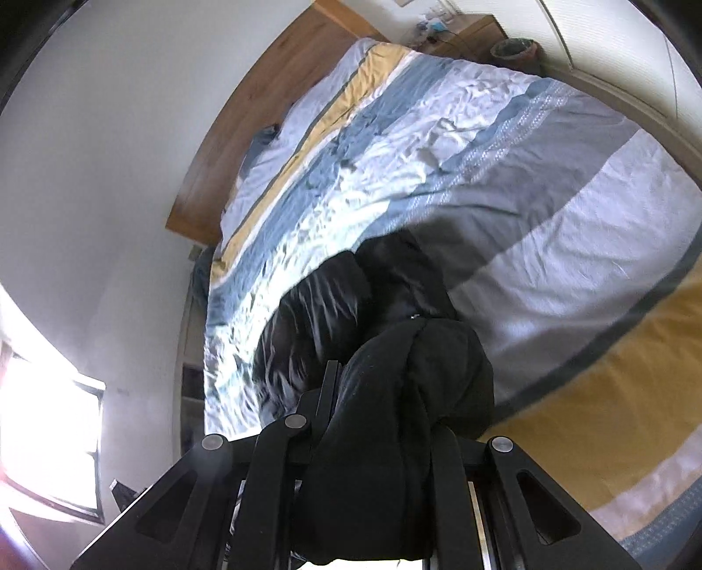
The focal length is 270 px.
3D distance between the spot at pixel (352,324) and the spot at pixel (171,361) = 183.1 cm
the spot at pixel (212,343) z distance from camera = 118.2 cm
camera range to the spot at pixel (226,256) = 149.2 cm
